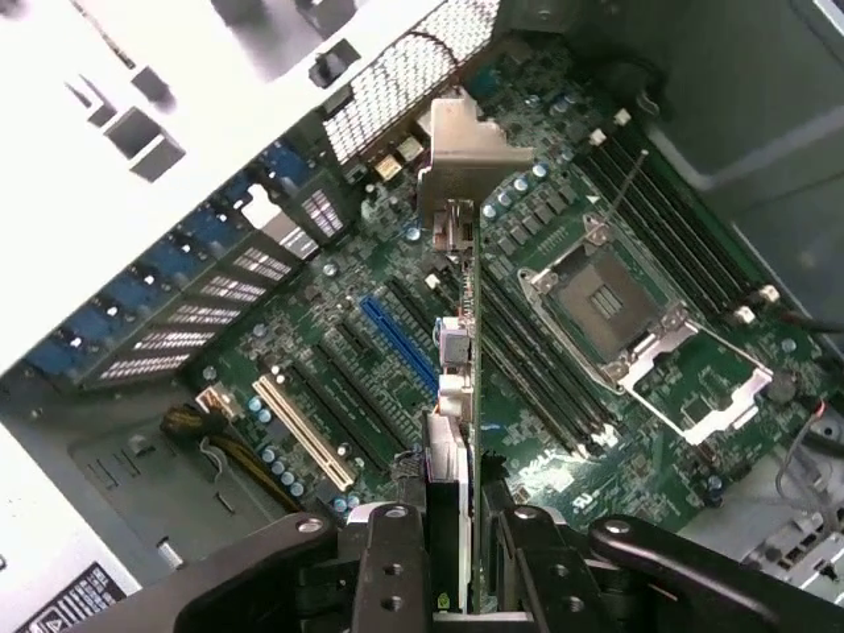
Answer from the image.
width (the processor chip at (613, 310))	0.06 m
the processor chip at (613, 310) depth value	0.33 m
